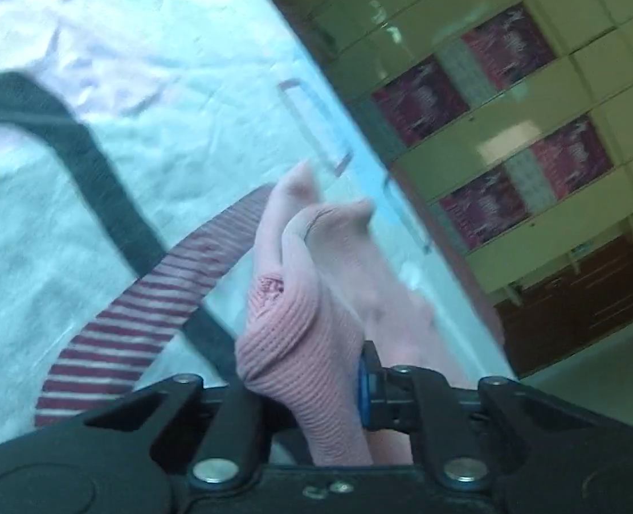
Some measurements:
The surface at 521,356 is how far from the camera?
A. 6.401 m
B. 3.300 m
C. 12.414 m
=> B.
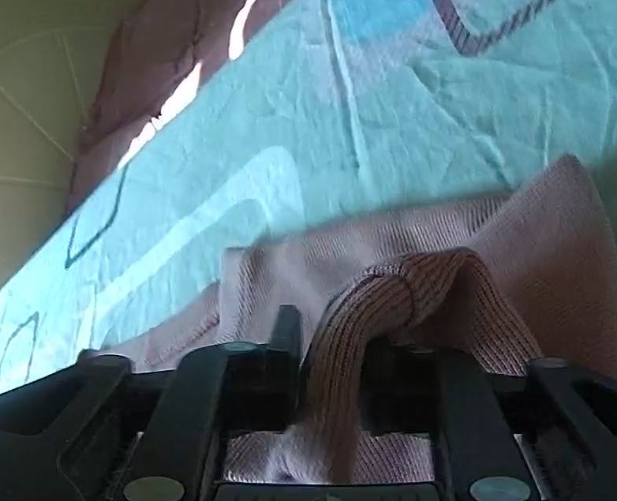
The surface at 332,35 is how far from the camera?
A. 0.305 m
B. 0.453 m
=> A.
